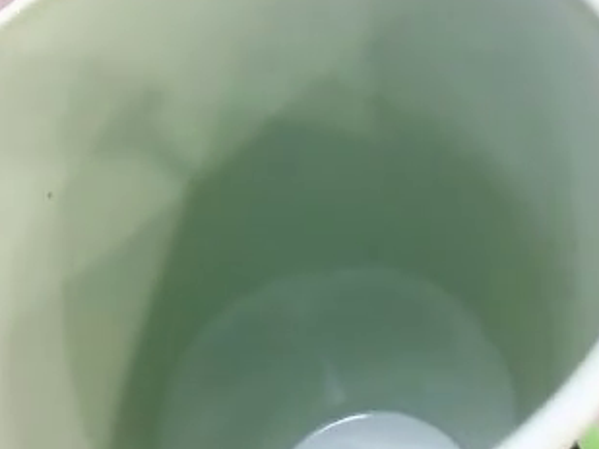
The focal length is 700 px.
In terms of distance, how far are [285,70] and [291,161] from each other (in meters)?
0.02

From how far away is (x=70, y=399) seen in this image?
0.12m

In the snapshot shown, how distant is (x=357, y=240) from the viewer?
0.15 metres

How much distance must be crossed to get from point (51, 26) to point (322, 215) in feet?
0.23

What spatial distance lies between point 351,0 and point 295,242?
0.06 metres

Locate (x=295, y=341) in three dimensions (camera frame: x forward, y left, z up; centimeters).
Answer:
(17.3, 0.1, -2.9)

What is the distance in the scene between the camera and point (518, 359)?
0.14m

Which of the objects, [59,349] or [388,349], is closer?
[59,349]

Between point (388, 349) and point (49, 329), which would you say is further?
point (388, 349)

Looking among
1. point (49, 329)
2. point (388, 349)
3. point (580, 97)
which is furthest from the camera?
point (388, 349)

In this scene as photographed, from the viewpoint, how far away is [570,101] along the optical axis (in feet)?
0.31

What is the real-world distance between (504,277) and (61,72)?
3.60 inches

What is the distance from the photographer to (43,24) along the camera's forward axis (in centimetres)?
10.6

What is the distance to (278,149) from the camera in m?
0.14

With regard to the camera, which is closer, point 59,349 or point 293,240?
point 59,349

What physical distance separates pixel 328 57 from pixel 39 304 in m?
0.07

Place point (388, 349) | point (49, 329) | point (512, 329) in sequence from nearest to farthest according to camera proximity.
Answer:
1. point (49, 329)
2. point (512, 329)
3. point (388, 349)

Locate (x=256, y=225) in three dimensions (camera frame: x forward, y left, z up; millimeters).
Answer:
(149, 9, 0)

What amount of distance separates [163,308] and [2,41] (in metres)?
0.07

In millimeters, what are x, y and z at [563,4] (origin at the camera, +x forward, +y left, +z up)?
(90, -36, 30)

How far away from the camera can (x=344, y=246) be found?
15.7cm

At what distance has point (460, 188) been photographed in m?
0.13

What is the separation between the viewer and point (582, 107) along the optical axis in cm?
9.3
